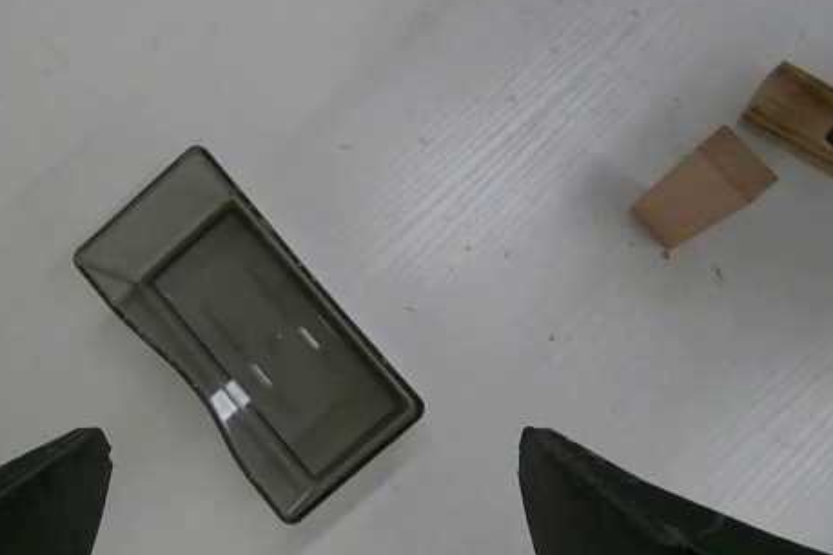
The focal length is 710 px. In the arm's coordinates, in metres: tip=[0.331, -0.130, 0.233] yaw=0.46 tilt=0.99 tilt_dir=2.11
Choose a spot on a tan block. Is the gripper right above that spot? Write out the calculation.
Tan block: pixel (719, 178)
Spot straight below the gripper: (379, 437)
Offset right in the picture ~ 0.139 m
Offset up in the picture ~ 0.100 m
Picture right, in the arm's axes = (cos(yaw), sin(yaw)) = (cos(0.46), sin(0.46)) = (0.896, 0.444)
Picture up, in the arm's axes = (-sin(yaw), cos(yaw)) = (-0.444, 0.896)
Move = offset right * picture right + offset up * picture up = 0.139 * (0.896, 0.444) + 0.100 * (-0.444, 0.896) = (0.080, 0.151) m
Goal = tip + move = (0.331, -0.130) + (0.080, 0.151) = (0.411, 0.021) m
Distance to move = sqrt(0.080**2 + 0.151**2) = 0.171 m
Lined up (within 0.02 m)? 0.171 >= 0.02, so no
